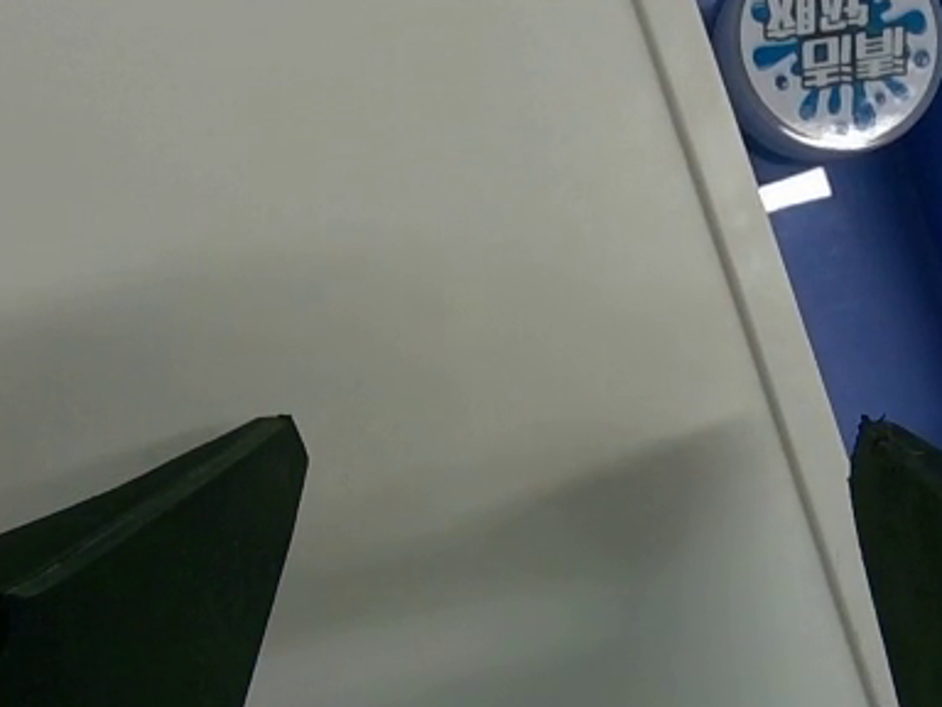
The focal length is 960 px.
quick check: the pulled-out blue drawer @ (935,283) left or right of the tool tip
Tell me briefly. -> Easy: right.
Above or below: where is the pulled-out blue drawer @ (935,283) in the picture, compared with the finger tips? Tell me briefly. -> In the picture, the pulled-out blue drawer @ (935,283) is above the finger tips.
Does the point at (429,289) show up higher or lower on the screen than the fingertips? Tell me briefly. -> In the shot, the point at (429,289) appears higher than the fingertips.
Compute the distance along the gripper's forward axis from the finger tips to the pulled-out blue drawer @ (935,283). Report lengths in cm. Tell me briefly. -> 15.3 centimeters.
